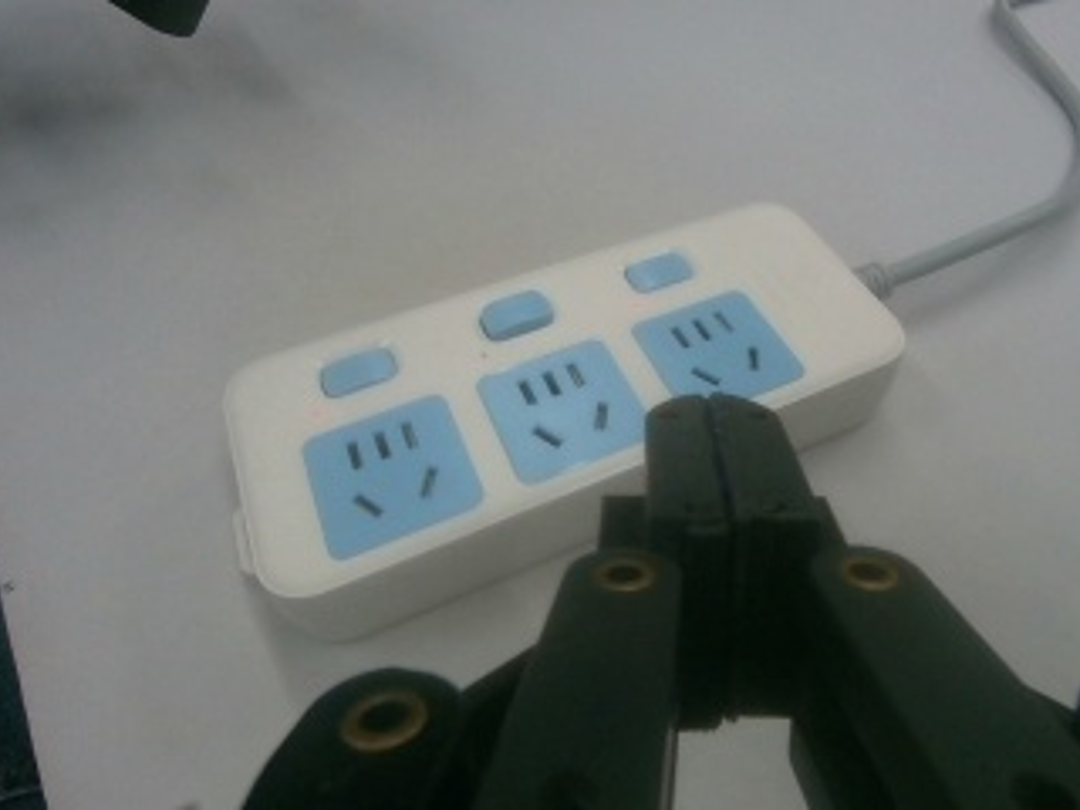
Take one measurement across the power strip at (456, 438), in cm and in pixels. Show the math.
Actual size ≈ 16.7 cm
Opposite edges: (238, 526), (855, 279)
Size in pixels = √((855 - 238)² + (526 - 279)²) = 665 px
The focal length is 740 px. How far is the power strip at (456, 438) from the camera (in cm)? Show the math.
Distance from the camera = focal length × actual size / size in pixels = 740 × 16.7 / 665 = 18.6 cm
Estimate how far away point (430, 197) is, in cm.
26.9
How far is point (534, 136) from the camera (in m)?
0.293
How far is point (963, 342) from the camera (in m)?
0.233
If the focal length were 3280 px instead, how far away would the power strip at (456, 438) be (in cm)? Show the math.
Distance from the camera = focal length × actual size / size in pixels = 3280 × 16.7 / 665 = 82.4 cm
